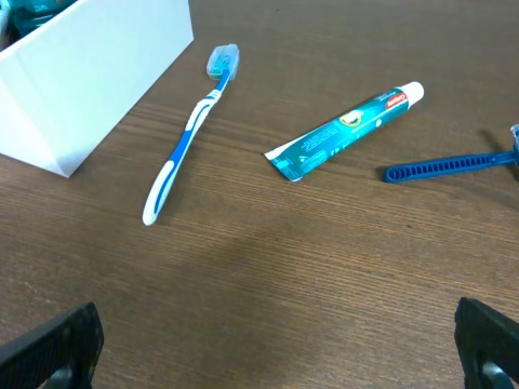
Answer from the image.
Question: Looking at the image, does the teal Colgate toothpaste tube at pixel (300, 156) sit to the right of the end effector?
Answer: Yep

Question: You're looking through the wrist camera. How would you move to aim straight at the toothbrush at pixel (223, 63)? Reply in plain English.
Answer: The alignment correction needed for the toothbrush at pixel (223, 63) in the gripper's own frame is 0.043 m left and 0.047 m up.

Question: What advance is still needed to bring the fingertips level with the teal Colgate toothpaste tube at pixel (300, 156)? Reply in plain English.
Answer: Along the gripper's pointing direction, the teal Colgate toothpaste tube at pixel (300, 156) lies ahead of the fingertips by 0.171 m.

Question: Give the along-axis distance from the fingertip plane to the toothbrush at pixel (223, 63). Reply in plain English.
Answer: The fingertips would come level with the toothbrush at pixel (223, 63) after a forward move of 0.261 m.

